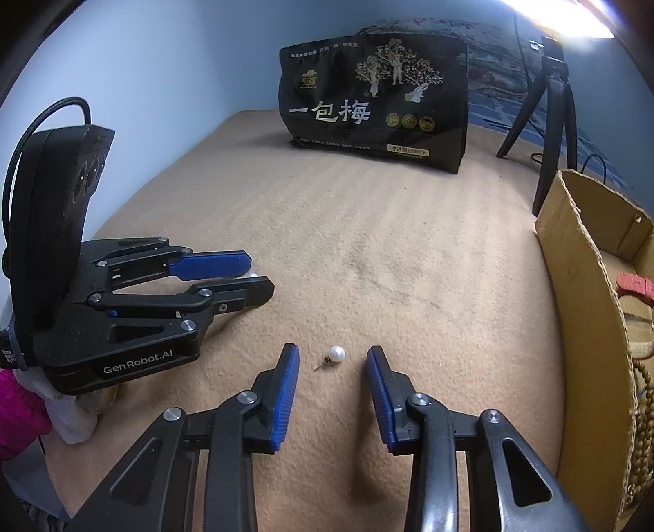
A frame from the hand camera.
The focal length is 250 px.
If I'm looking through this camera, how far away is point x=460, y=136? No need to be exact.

20 cm

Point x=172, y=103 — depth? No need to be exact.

34 cm

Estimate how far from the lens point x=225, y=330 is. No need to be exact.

16 cm

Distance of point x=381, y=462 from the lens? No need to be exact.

10 cm

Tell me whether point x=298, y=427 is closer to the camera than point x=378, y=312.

yes

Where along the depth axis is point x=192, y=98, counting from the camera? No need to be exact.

37 cm

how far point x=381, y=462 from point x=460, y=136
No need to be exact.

28 cm

